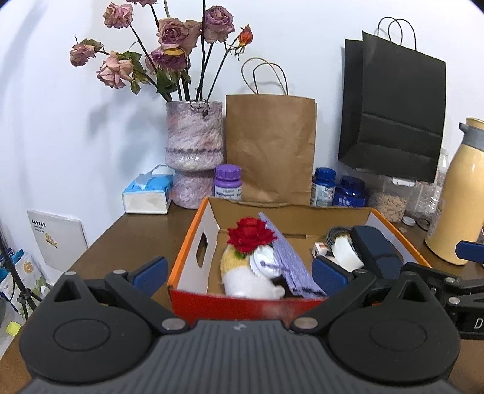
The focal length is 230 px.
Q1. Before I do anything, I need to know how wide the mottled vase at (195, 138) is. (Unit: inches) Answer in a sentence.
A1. Measured across, the mottled vase at (195, 138) comes to 4.8 in.

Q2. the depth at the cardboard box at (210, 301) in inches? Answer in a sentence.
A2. The distance from the camera to the cardboard box at (210, 301) is 7.5 in.

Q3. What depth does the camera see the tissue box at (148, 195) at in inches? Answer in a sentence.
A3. From where the picture was taken, the tissue box at (148, 195) is about 17.8 in away.

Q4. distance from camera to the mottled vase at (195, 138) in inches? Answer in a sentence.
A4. The distance from the camera to the mottled vase at (195, 138) is 17.0 in.

